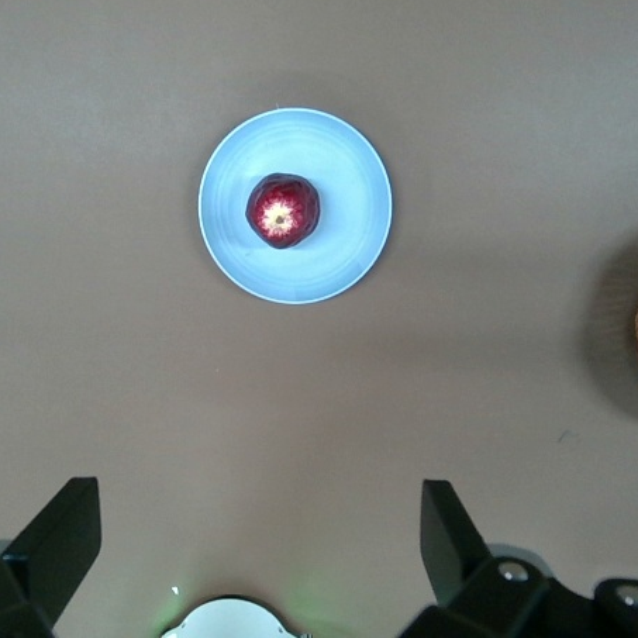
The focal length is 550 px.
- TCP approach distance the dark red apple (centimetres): 35.3
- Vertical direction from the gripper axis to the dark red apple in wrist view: up
